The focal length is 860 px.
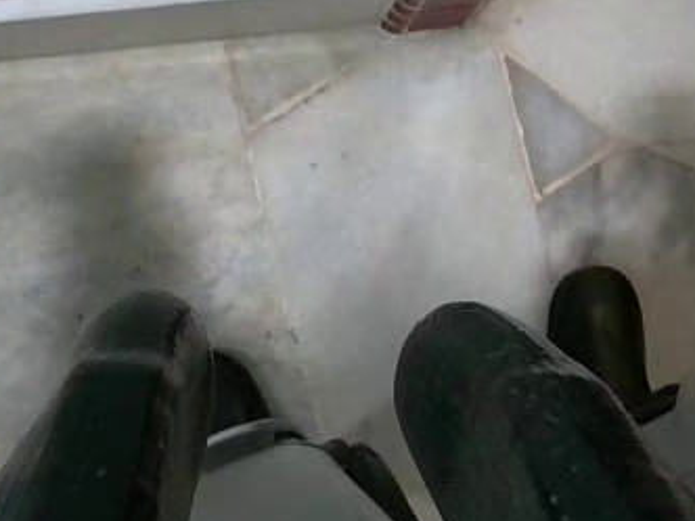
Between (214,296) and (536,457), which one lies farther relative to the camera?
(214,296)

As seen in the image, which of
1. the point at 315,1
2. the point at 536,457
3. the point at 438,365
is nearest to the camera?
the point at 536,457

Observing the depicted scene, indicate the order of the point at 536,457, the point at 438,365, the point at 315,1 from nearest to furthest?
the point at 536,457
the point at 438,365
the point at 315,1

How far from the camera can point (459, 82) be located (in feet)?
2.240

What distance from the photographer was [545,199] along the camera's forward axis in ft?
2.262

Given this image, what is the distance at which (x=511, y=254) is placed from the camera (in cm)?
68.4

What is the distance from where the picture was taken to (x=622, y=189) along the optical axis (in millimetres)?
699

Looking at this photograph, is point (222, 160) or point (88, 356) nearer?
point (88, 356)

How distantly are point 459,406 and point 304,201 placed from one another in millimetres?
582

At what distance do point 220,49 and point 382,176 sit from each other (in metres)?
0.160

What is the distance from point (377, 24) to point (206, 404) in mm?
616

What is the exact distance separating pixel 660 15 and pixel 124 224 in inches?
17.92

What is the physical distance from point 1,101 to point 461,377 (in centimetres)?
61.6

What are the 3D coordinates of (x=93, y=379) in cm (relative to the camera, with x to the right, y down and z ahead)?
(-2.2, 1.0, 7.0)

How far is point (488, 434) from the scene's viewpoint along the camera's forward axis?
0.078 metres

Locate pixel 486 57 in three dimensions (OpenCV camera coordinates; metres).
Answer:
(0.108, -0.159, 0.686)

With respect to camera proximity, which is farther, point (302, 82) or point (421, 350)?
point (302, 82)

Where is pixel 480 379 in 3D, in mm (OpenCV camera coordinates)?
(12, 11, 82)

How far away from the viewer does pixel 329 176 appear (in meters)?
0.667

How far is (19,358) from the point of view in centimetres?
61.4

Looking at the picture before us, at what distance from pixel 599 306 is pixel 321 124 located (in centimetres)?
25.3

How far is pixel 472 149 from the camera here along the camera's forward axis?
26.86 inches

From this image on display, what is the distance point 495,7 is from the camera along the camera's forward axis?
68.8cm
